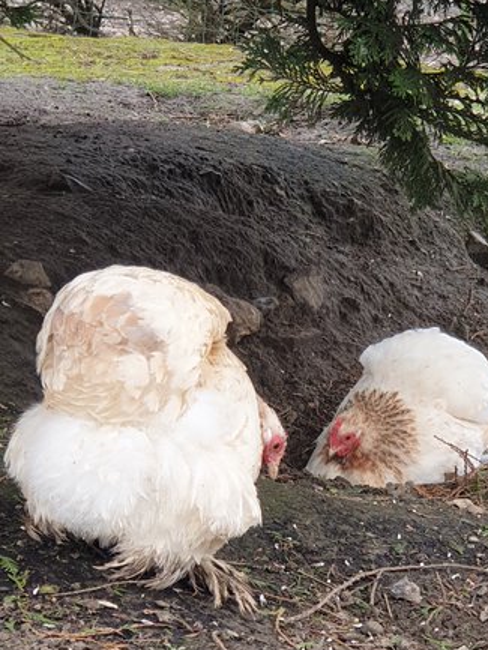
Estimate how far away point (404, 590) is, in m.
3.467
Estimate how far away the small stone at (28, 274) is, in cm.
490.6
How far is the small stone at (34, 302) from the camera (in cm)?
481.2
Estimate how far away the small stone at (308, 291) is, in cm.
568.8
